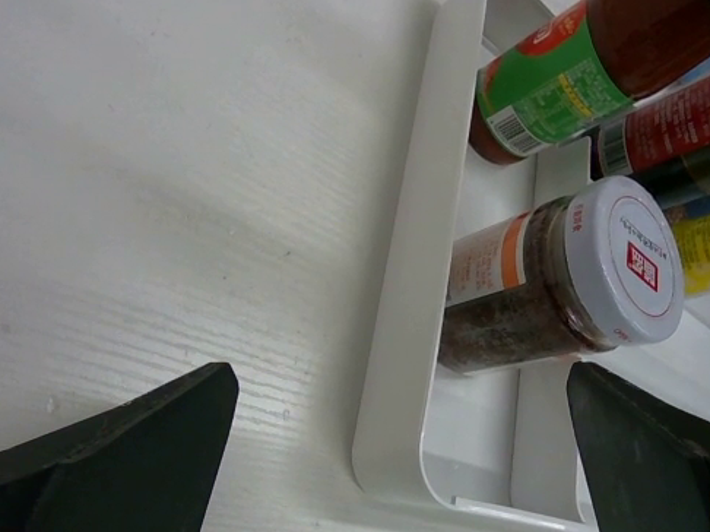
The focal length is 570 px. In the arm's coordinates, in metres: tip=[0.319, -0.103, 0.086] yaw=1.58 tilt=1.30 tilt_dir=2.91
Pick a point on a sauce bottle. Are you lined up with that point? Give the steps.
Sauce bottle: at (659, 18)
Spot straight below the gripper: (267, 410)
Error right in the image ≈ 0.094 m
Error up in the image ≈ 0.150 m
Image right, in the arm's axes = (cos(yaw), sin(yaw)) = (cos(1.58), sin(1.58)) = (-0.009, 1.000)
Image up, in the arm's axes = (-sin(yaw), cos(yaw)) = (-1.000, -0.009)
Move = error right × image right + error up × image up = 0.094 × (-0.009, 1.000) + 0.150 × (-1.000, -0.009) = (-0.151, 0.093) m
Target = tip + move = (0.319, -0.103) + (-0.151, 0.093) = (0.168, -0.010) m
Length of the move = √((-0.151)² + 0.093²) = 0.177 m
Lined up (within 0.02 m)? 0.177 ≥ 0.02, so no
